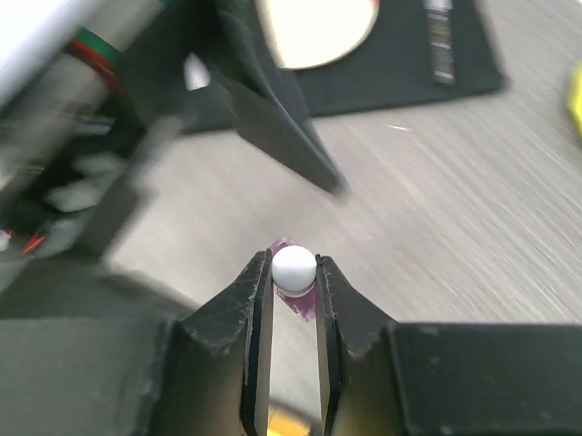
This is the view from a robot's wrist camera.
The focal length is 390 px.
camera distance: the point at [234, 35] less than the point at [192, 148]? Yep.
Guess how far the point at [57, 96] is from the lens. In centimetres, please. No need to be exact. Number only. 10
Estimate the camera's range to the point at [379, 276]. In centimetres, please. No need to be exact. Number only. 44
